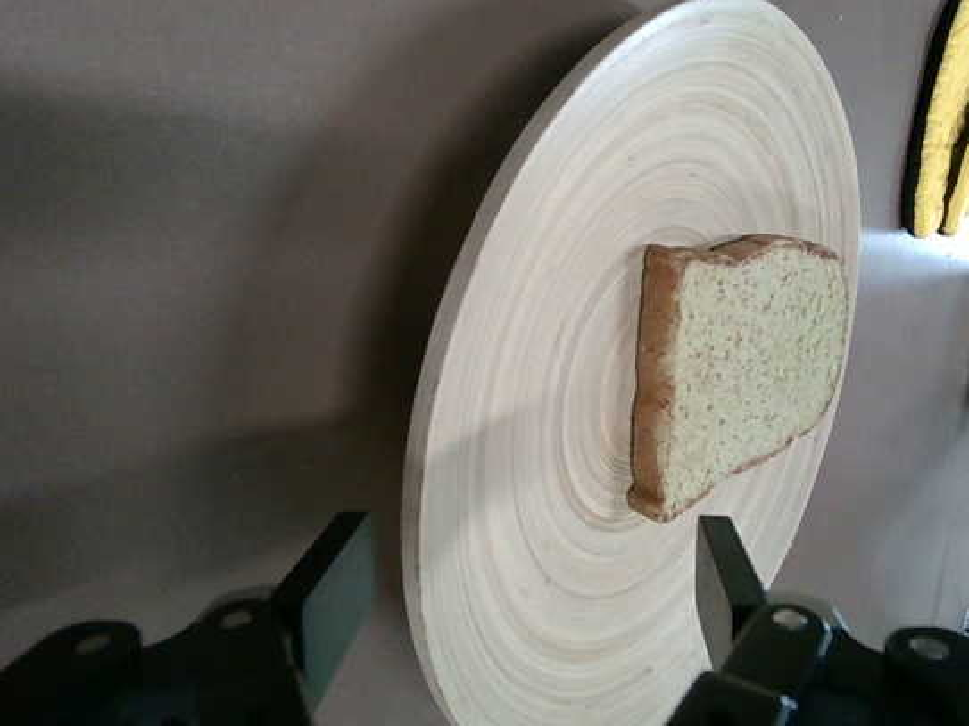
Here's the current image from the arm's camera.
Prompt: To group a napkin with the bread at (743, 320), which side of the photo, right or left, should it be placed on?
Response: right

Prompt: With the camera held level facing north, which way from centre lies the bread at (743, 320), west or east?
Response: east

